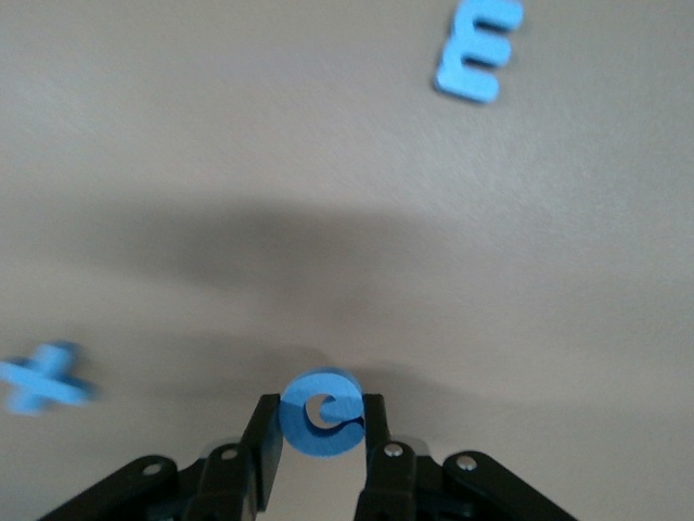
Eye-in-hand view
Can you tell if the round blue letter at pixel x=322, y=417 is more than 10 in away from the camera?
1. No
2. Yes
1
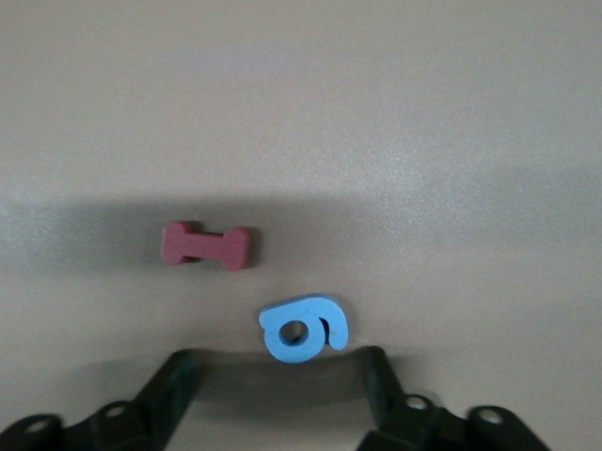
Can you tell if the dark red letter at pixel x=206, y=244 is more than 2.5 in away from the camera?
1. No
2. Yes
2
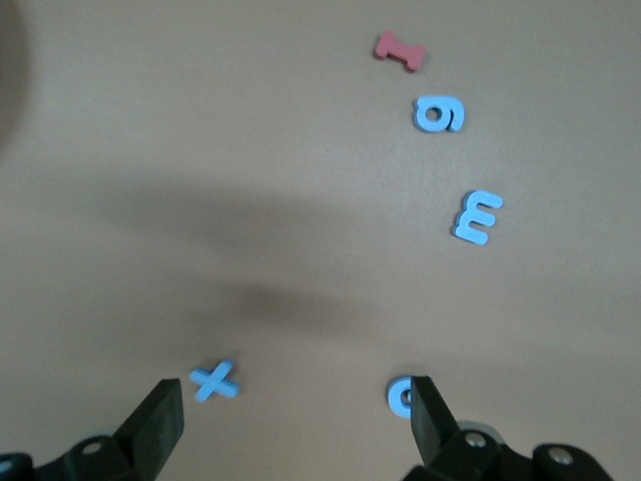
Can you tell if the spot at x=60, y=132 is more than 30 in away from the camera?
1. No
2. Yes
1
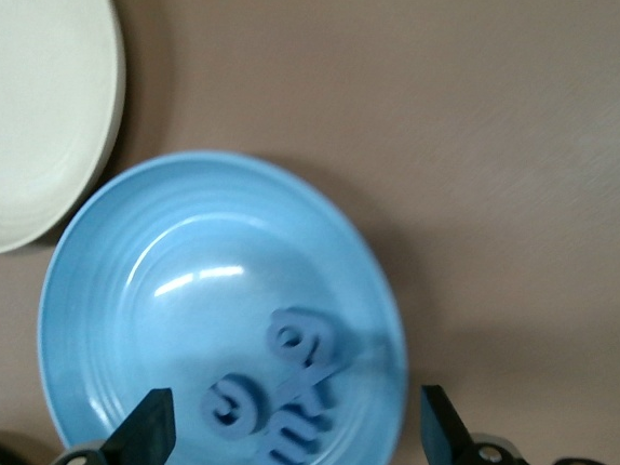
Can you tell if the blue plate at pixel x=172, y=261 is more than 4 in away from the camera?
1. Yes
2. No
1
